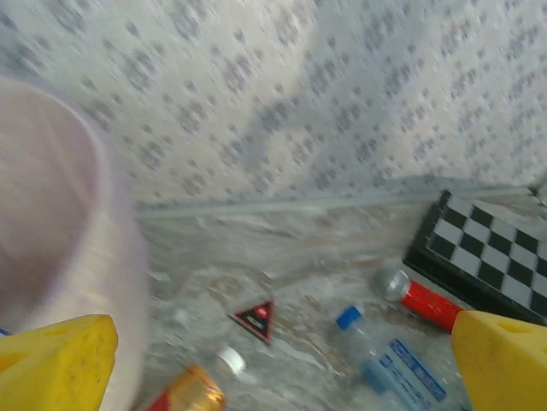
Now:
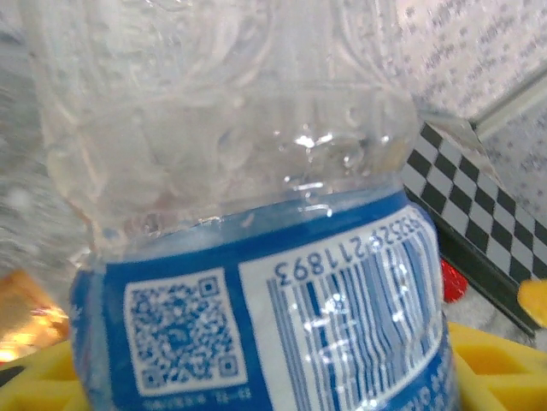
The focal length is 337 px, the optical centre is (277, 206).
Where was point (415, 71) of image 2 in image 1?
[456, 163]
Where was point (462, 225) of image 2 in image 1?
[525, 298]
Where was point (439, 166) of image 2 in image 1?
[493, 244]
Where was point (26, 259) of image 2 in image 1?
[189, 356]
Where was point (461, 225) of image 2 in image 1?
[523, 298]
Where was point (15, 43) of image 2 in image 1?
[167, 208]
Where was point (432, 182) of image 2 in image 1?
[488, 261]
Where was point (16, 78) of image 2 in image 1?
[170, 233]
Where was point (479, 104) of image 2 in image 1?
[532, 172]
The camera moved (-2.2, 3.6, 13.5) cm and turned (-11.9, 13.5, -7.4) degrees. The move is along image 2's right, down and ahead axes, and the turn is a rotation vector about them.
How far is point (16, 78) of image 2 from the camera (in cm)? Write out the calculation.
In image 1: (170, 233)
Lens distortion: small
Corrected for the turn = (170, 233) rotated by (11.9, -13.5, 7.4) degrees = (74, 140)
Disparity in y = 140 - 78 = 62 px
Pixels from centre = 140 - 206 = -66 px
Depth = (focal length * move down - pixels from centre * move ahead) / disparity = (337 * 3.6 - (-66) * 13.5) / 62 = (1213.2 - (-891)) / 62 = 2104.2 / 62 = 33.9 cm
